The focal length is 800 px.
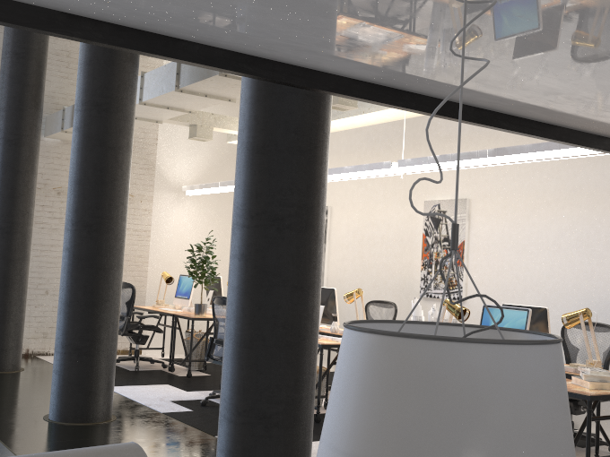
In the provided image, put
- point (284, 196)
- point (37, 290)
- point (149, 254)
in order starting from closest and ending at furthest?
point (284, 196) < point (37, 290) < point (149, 254)

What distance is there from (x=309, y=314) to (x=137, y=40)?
6.23 feet

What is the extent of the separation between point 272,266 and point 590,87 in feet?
6.02

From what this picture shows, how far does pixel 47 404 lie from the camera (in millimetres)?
7555

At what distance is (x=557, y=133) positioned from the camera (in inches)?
172

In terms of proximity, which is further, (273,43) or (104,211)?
(104,211)

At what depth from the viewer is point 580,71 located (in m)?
3.21

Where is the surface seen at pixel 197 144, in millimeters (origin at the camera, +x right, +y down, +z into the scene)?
(-1662, -1303, 12352)

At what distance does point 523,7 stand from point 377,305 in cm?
730

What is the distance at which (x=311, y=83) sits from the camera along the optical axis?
11.3ft

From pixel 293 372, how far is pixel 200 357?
247 inches

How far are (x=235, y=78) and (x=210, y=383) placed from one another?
4132 millimetres

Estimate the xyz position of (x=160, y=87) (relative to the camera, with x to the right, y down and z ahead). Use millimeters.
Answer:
(-1410, -1377, 7745)

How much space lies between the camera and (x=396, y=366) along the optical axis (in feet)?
3.53

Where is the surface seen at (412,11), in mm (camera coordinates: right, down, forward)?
(355, -720, 2608)

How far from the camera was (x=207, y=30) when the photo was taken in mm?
2983

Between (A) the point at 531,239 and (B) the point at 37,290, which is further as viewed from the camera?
(B) the point at 37,290

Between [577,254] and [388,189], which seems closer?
[577,254]

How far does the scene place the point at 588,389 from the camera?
17.2 feet

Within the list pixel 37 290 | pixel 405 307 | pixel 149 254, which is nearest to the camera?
pixel 405 307

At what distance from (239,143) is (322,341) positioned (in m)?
3.53

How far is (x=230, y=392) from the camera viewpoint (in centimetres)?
431

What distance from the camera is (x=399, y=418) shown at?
41.6 inches
